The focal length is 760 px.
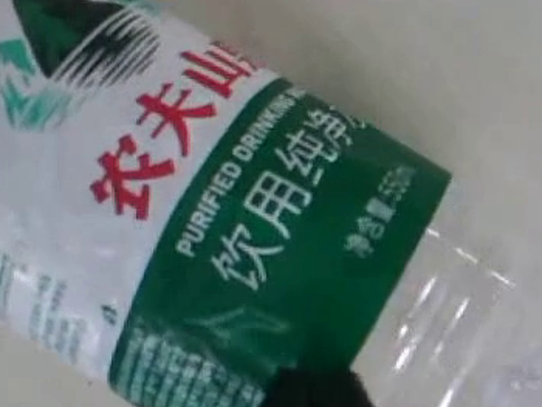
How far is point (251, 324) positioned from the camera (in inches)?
4.68

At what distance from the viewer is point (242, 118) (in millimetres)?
128

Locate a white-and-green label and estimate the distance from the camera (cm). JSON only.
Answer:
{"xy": [146, 192], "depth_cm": 12.4}

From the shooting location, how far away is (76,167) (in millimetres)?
127

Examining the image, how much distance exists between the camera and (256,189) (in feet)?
0.400

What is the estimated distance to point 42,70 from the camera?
0.435ft

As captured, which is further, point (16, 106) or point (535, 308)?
point (535, 308)

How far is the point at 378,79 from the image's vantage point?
16.2 cm

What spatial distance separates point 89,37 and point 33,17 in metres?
0.010

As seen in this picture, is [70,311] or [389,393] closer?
[70,311]

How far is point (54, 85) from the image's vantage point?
0.131 meters

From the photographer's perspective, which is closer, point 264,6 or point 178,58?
point 178,58

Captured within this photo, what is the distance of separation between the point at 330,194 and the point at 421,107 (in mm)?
49

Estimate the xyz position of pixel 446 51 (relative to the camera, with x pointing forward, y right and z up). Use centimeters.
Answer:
(15.7, 3.6, 3.1)

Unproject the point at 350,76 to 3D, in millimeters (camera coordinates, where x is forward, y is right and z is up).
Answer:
(164, 17, 27)

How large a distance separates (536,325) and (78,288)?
98 mm

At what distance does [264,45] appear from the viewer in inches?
6.59

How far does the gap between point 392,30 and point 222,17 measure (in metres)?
0.037
